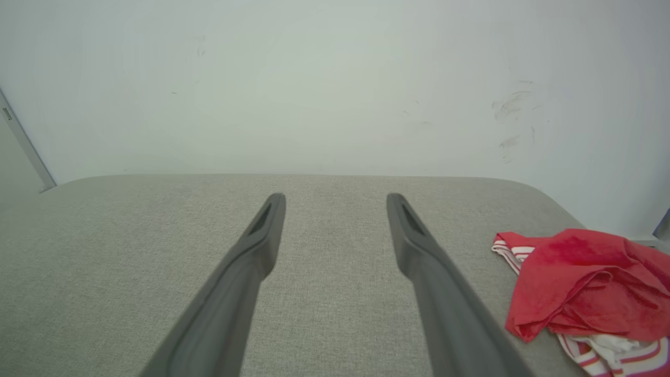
(1) How far would I have to move to get from pixel (x=600, y=308) to pixel (x=457, y=286) in a straight line, in centimetres? Just the number.
Solution: 26.6
(2) Is the distance from the camera to pixel (x=600, y=308) greater than the distance to pixel (x=281, y=167)? Reply YES or NO.
Solution: NO
(3) Determine whether pixel (x=336, y=61) is positioned at a distance of less than 100 cm from the camera. Reply YES or NO.
Solution: YES
(4) i need the depth for pixel (x=245, y=102)
Answer in centimetres. Just the number.
Solution: 65.8
(5) What's the z-distance of pixel (x=56, y=212) from the camera, in centimetres? Just the number.
Solution: 45.3
